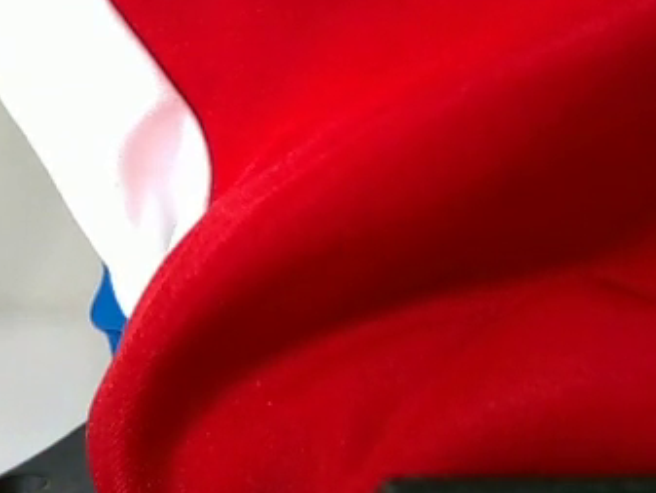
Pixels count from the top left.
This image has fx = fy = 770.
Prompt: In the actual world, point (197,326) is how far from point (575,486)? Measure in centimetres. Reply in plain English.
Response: Point (575,486) lies at a distance from point (197,326) of about 4.4 centimetres.

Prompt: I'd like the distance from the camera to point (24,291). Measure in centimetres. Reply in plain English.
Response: Point (24,291) sits 86.1 centimetres from the camera.

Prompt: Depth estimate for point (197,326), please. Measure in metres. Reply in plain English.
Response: The range from the camera to point (197,326) is 0.072 metres.

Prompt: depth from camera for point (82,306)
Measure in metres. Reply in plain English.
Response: The camera is separated from point (82,306) by 0.940 metres.

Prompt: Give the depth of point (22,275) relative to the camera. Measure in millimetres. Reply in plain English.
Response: Point (22,275) appears at a camera distance of 827 millimetres.

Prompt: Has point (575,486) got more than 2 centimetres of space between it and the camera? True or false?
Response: True

